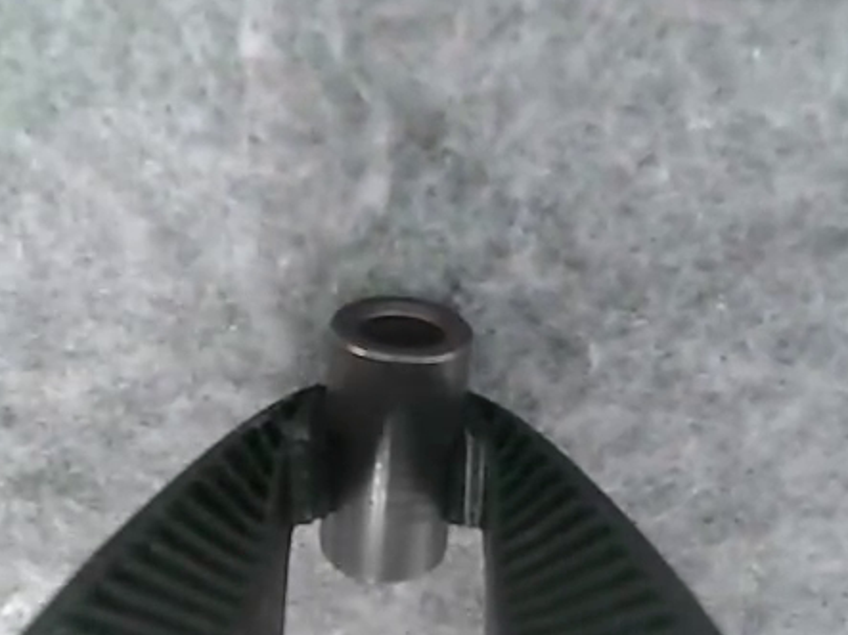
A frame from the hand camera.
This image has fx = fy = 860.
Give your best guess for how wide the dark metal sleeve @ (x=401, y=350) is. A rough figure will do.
2 centimetres
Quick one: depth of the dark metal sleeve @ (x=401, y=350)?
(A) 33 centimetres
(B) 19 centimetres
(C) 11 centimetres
(C) 11 centimetres
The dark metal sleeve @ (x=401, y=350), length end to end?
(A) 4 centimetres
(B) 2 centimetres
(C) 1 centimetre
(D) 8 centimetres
(A) 4 centimetres
